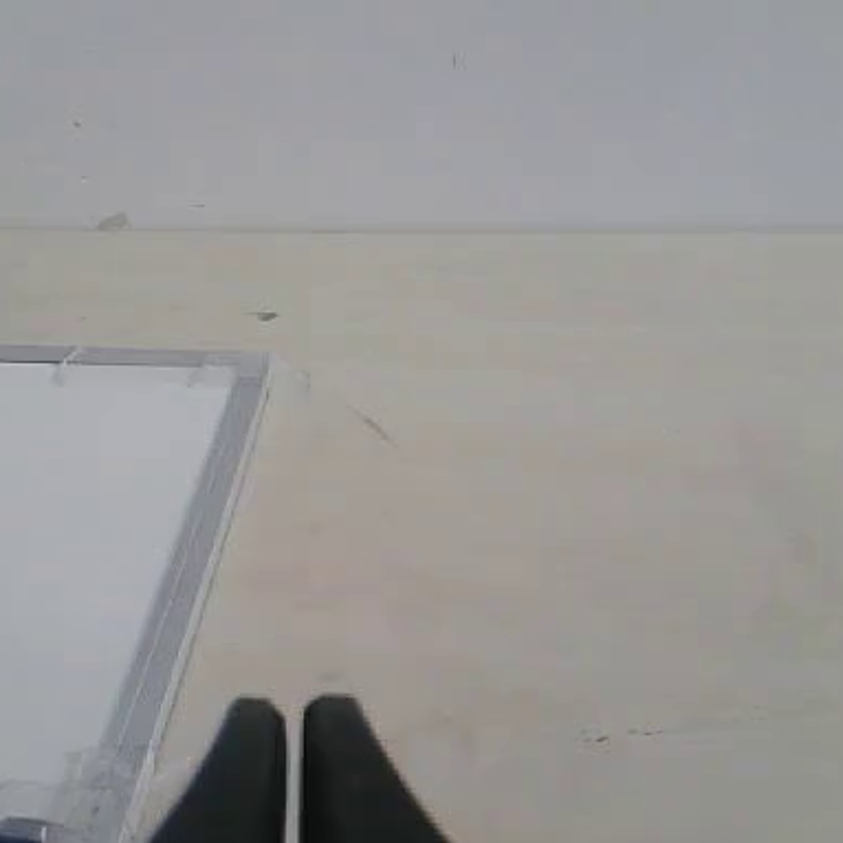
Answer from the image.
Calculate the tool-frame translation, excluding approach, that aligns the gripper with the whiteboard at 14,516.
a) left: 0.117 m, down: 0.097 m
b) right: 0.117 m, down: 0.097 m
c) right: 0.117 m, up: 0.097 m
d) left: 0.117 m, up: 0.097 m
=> a
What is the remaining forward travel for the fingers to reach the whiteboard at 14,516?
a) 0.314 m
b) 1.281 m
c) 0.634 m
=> a
